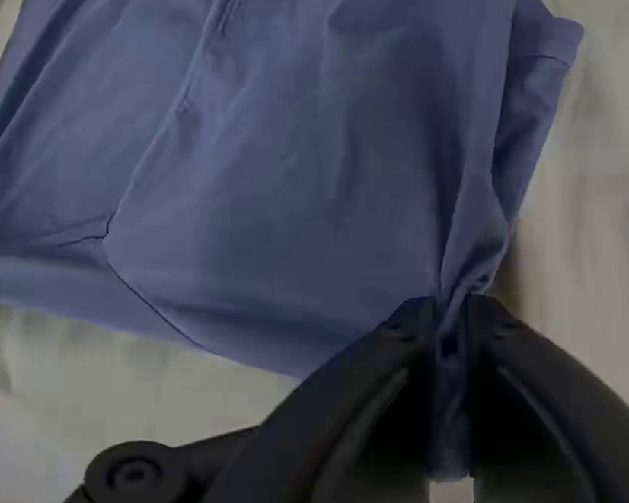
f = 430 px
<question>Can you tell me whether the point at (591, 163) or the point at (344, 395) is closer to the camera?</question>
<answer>the point at (344, 395)</answer>
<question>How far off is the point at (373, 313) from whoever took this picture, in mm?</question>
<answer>approximately 155mm</answer>
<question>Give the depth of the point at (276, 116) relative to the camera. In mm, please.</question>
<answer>approximately 194mm</answer>
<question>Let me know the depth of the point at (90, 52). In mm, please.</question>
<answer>approximately 310mm</answer>
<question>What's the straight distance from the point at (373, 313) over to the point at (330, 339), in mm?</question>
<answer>approximately 20mm</answer>
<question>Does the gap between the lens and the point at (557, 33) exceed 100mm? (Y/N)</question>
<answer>Y</answer>
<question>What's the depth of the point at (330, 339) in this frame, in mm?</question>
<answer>approximately 163mm</answer>
